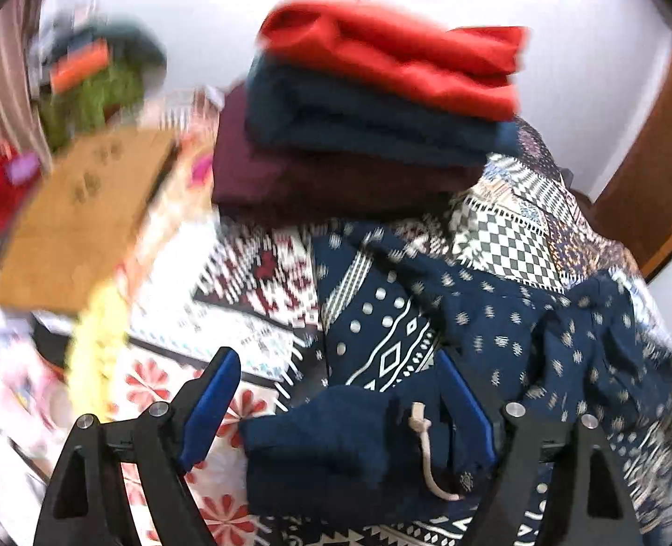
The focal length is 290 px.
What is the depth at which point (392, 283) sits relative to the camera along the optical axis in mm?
233

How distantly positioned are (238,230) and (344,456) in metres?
0.204

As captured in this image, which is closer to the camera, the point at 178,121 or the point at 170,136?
the point at 170,136

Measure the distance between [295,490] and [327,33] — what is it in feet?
0.893

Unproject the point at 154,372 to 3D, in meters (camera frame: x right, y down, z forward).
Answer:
(-0.132, 0.071, 0.168)

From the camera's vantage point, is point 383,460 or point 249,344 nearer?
point 383,460

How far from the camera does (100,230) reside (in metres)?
0.352

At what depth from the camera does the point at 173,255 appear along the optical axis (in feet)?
0.714

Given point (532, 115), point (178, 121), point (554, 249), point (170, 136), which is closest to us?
point (554, 249)

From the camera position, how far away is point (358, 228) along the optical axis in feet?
0.785

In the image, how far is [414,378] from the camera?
0.604 feet

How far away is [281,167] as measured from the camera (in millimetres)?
206

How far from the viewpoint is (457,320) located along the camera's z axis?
0.633 feet

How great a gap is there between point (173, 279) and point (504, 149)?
30.8 centimetres

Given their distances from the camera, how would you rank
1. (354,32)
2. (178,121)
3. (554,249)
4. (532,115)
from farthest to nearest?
(532,115), (178,121), (554,249), (354,32)

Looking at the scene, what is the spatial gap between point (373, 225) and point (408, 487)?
0.651ft

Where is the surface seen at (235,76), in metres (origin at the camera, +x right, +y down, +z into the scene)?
(-0.509, -0.992, 1.131)

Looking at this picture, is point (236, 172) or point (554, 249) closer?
point (236, 172)

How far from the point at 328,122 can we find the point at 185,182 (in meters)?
0.326

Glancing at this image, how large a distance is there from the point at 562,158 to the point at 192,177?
7.105ft

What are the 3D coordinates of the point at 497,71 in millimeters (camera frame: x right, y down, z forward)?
(125, -158, 155)

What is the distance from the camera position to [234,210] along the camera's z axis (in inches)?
8.44

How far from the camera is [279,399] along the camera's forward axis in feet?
0.588
